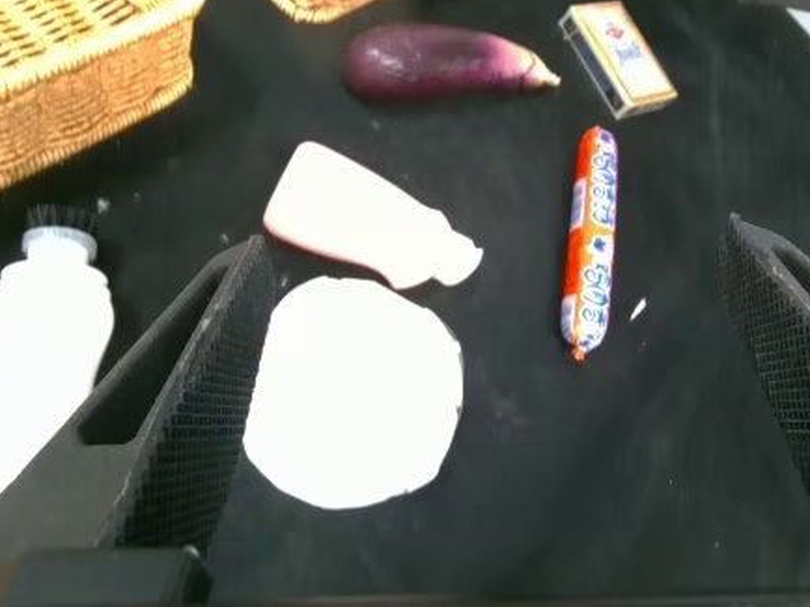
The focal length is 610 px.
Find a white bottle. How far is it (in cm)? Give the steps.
Pixel: (342, 213)
Opposite edges: (281, 181), (469, 276)
Size in pixels = sqrt((469 - 281)^2 + (276 - 181)^2) = 211 px
Actual size ≈ 11.1 cm
Distance = focal length * actual size / size in pixels = 610 * 11.1 / 211 = 32.1 cm
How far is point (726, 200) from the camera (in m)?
0.49
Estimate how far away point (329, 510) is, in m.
0.27
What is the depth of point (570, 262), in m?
0.38
